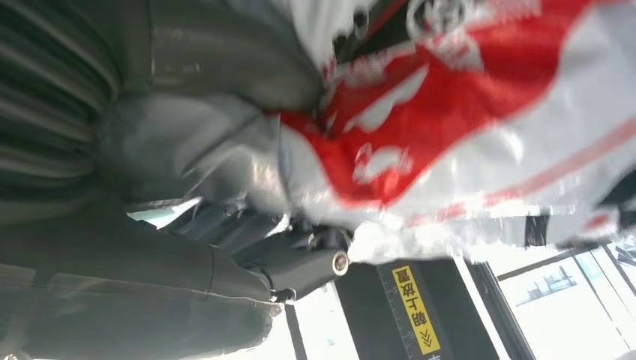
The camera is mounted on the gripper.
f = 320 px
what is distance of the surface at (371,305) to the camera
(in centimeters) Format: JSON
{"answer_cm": 35.7}
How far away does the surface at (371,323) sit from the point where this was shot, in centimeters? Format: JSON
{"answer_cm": 34.9}
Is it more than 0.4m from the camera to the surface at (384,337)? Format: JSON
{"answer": false}
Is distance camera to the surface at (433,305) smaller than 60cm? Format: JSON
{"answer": true}
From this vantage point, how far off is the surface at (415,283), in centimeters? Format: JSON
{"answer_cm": 36.7}
